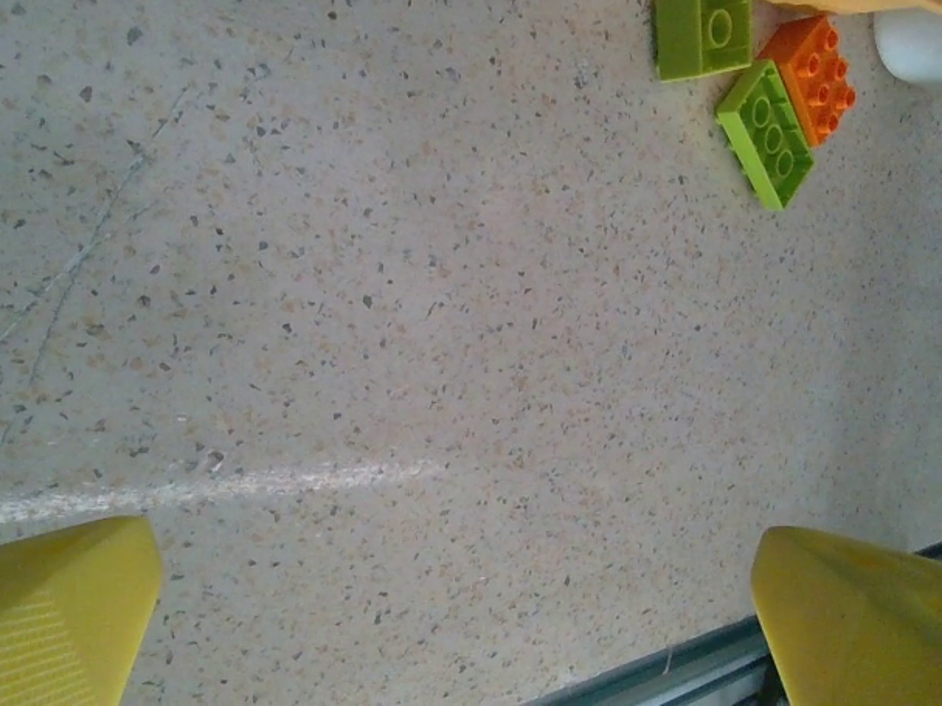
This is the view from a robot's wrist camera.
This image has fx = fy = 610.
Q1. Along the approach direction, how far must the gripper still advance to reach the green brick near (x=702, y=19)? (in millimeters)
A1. 191 mm

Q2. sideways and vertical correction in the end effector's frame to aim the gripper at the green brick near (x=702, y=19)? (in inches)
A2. right: 3.6 in; up: 3.0 in

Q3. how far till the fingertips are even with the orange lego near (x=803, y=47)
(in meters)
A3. 0.223 m

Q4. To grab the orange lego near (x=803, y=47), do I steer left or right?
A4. right

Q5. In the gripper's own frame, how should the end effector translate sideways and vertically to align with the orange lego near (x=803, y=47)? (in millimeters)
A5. right: 150 mm; up: 65 mm

